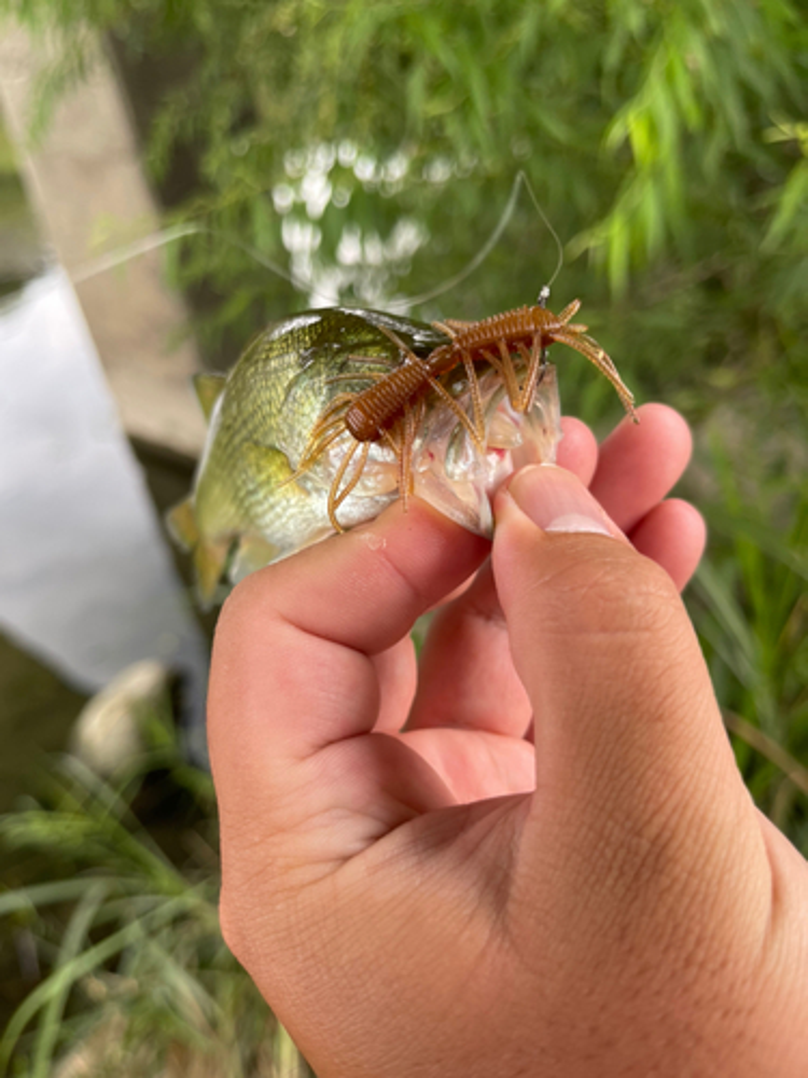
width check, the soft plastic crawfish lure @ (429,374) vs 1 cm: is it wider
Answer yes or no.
Yes
